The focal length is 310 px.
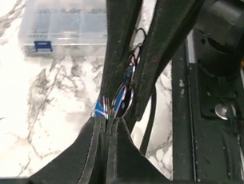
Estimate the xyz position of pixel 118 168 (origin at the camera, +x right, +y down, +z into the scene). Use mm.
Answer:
(-1, 21, 86)

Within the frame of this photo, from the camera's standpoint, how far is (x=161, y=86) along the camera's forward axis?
496 mm

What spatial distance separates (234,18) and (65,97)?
26.3 cm

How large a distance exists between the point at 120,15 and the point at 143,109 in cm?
5.4

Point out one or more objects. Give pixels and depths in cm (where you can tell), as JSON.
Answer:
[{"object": "keys", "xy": [118, 100], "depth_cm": 16.8}, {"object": "clear plastic box", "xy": [64, 22]}]

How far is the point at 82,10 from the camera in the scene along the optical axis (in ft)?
1.825

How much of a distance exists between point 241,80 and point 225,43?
11.6 centimetres

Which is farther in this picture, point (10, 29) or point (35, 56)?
point (10, 29)

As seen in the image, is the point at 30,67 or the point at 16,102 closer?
the point at 16,102

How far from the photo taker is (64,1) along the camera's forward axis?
1.846ft

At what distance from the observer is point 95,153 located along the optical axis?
0.098 metres

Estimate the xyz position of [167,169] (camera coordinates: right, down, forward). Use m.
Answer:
(0.059, 0.100, 0.411)

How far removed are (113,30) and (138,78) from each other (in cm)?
2.9

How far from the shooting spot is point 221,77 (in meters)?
0.493

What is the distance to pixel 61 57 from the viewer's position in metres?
0.529

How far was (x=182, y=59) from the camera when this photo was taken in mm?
537

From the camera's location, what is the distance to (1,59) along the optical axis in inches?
20.63

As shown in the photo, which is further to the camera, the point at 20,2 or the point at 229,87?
the point at 20,2
